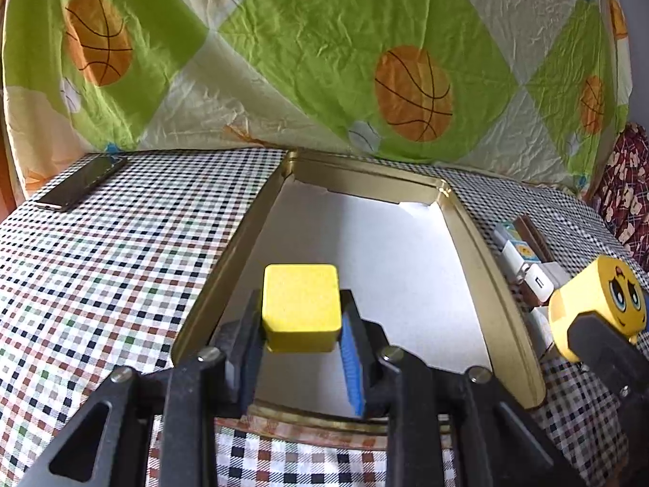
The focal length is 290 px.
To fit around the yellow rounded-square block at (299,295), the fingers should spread 1.1 in.
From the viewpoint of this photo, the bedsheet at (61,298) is 6.8 in away.
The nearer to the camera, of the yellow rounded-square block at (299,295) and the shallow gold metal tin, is the yellow rounded-square block.
